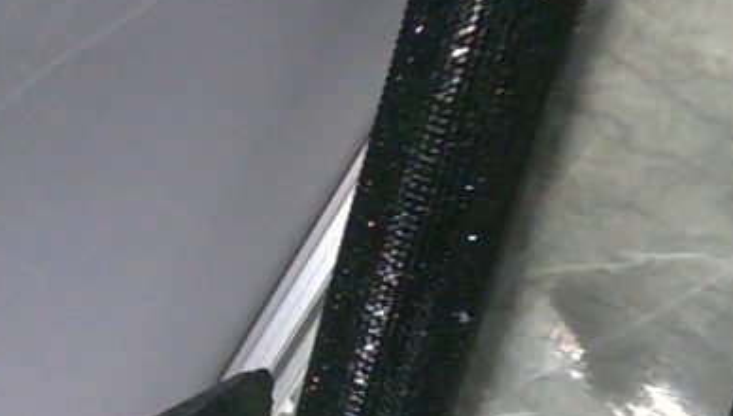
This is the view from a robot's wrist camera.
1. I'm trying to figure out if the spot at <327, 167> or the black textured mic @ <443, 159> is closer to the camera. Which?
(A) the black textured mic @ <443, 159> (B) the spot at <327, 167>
A
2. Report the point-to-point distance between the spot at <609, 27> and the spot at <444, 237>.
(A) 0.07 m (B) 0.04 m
A
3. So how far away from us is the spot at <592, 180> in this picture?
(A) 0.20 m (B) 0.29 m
A
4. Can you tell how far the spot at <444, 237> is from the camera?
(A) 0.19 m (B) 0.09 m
A
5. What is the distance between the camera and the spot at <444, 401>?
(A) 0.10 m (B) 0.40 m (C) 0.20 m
C
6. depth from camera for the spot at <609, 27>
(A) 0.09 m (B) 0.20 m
B
